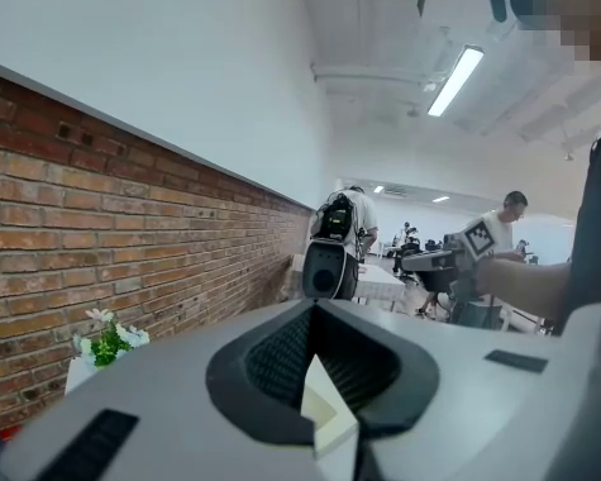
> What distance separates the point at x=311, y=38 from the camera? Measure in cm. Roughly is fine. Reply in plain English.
Along the camera's viewing axis, the point at x=311, y=38 is 125 cm out.
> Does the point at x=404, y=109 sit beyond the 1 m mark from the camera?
yes
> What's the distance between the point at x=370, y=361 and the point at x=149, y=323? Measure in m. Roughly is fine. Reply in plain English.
The point at x=370, y=361 and the point at x=149, y=323 are 0.98 m apart.
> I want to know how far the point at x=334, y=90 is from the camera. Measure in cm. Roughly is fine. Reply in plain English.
The camera sees the point at x=334, y=90 at a depth of 217 cm.
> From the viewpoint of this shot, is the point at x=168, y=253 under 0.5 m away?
no
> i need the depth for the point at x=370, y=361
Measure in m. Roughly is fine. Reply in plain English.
The point at x=370, y=361 appears at a camera distance of 0.07 m.
